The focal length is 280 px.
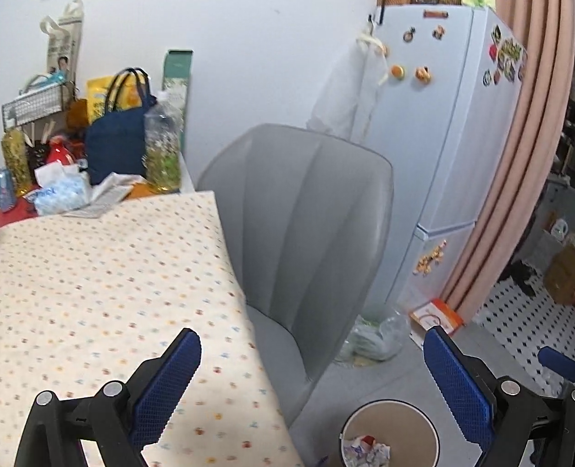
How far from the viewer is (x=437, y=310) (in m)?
1.251

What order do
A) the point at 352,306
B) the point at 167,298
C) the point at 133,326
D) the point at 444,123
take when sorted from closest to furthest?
the point at 133,326 → the point at 167,298 → the point at 352,306 → the point at 444,123

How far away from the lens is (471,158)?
830 millimetres

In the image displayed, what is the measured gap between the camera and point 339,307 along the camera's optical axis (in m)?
0.512

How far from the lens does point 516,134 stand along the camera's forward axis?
856mm

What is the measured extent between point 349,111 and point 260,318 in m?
0.925

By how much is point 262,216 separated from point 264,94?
1.976 feet

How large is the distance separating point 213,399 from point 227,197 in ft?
1.633

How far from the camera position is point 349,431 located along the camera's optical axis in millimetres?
577

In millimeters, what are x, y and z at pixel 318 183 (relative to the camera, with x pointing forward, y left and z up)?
(593, -65, 108)

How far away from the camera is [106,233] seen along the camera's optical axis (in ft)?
1.467

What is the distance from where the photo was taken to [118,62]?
70.7 cm

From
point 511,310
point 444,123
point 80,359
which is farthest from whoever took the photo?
point 511,310

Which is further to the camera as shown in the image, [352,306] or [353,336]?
[353,336]

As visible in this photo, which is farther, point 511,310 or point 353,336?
point 511,310

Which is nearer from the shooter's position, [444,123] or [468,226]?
[444,123]

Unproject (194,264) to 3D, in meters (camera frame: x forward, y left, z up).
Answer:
(0.412, 0.142, -0.046)

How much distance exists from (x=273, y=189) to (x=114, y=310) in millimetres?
438

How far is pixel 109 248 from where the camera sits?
1.356 feet

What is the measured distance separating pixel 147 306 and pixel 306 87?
1024 mm

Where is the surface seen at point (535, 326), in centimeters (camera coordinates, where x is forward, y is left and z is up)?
(129.9, -169.9, -61.5)

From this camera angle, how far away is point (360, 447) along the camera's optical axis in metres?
0.617

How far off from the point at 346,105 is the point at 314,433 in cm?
130.7
